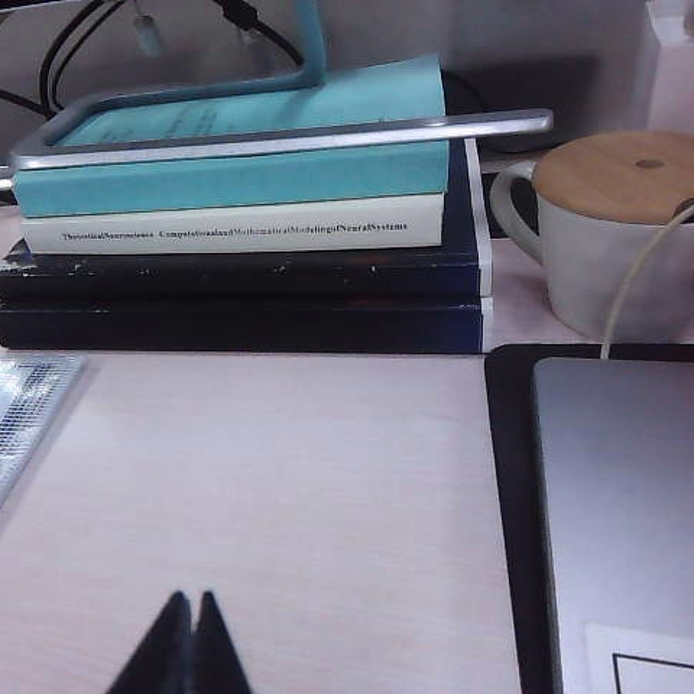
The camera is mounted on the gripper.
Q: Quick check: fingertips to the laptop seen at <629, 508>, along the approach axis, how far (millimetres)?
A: 105 mm
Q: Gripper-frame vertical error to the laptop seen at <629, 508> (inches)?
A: 3.4 in down
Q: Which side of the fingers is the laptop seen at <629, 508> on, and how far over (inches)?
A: 5.3 in right
